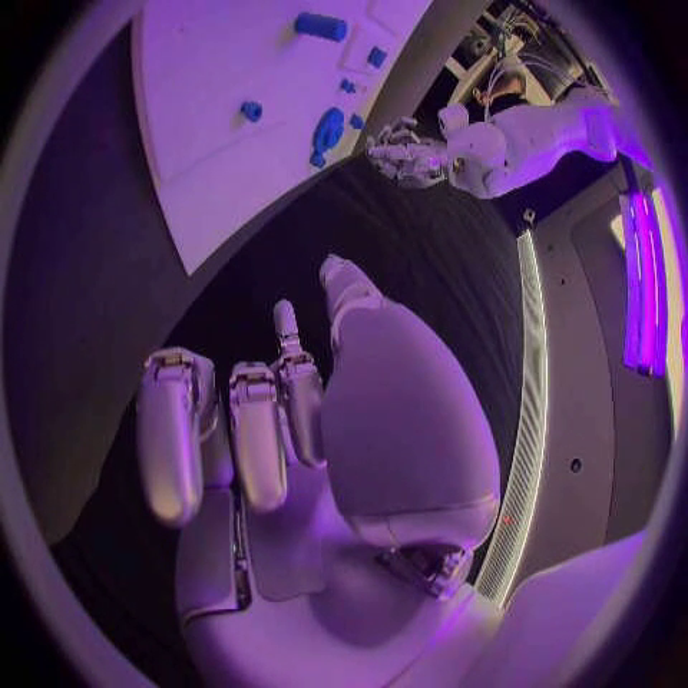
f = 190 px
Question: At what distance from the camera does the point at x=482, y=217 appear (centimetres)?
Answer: 138.6 centimetres.

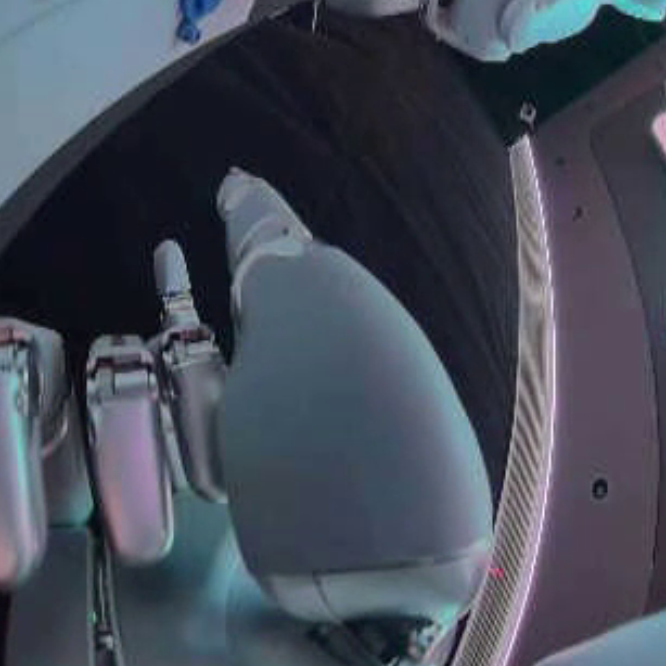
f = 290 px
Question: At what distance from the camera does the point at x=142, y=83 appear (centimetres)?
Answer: 21.1 centimetres.

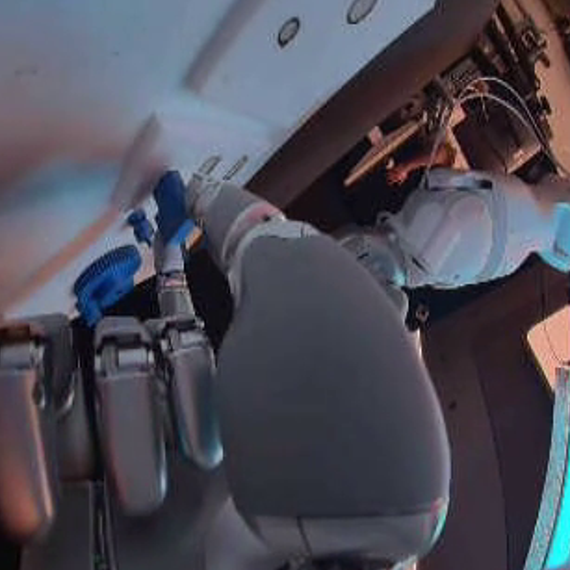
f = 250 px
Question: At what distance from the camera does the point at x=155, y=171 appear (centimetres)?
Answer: 11.1 centimetres.

